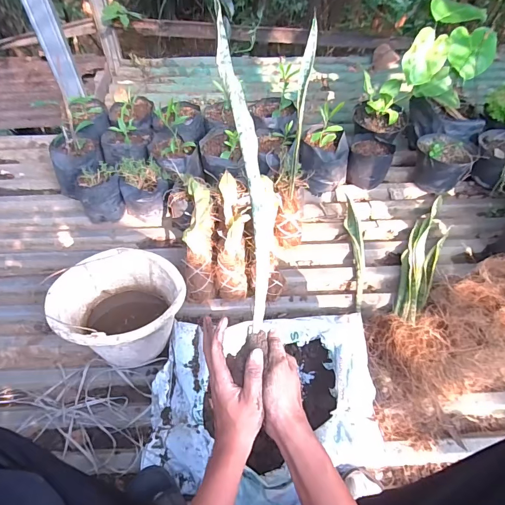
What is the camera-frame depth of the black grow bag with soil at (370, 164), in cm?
113.1
